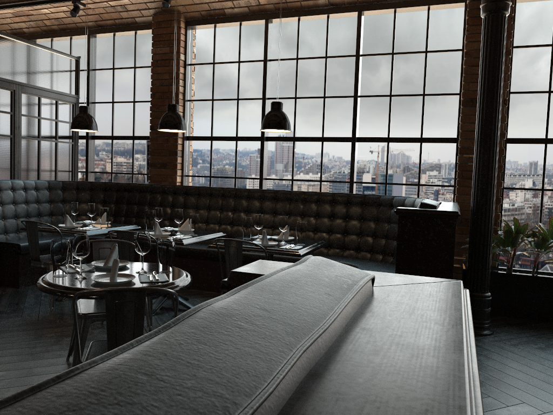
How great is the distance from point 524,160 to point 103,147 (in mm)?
5847

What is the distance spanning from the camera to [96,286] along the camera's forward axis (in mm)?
2471

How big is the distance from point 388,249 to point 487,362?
1.67 m

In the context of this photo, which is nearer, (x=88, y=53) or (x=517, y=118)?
(x=517, y=118)

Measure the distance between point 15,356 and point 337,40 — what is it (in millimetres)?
4905

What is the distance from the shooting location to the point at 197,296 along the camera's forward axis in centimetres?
535

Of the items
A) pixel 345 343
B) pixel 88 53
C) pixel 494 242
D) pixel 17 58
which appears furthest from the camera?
pixel 88 53

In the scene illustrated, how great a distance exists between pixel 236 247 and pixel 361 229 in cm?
205

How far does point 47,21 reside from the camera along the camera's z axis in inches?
290

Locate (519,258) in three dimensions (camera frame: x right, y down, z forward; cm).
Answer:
(277, 58, 544)

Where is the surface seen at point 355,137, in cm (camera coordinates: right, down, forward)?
(98, -87, 596)

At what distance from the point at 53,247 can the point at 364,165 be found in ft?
13.7

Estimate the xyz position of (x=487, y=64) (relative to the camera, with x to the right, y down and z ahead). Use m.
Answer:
(1.88, -1.28, 4.27)

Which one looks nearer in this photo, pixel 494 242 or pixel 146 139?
pixel 494 242

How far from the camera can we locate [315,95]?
6196 mm

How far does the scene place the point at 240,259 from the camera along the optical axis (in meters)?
3.81

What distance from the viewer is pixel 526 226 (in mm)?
4964

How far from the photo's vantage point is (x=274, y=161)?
253 inches

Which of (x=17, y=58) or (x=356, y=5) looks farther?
(x=17, y=58)

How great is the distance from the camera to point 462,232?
17.9 feet

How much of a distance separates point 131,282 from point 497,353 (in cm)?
298

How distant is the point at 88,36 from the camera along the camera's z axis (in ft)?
24.0

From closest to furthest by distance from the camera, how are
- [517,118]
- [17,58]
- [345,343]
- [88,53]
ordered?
[345,343], [517,118], [17,58], [88,53]
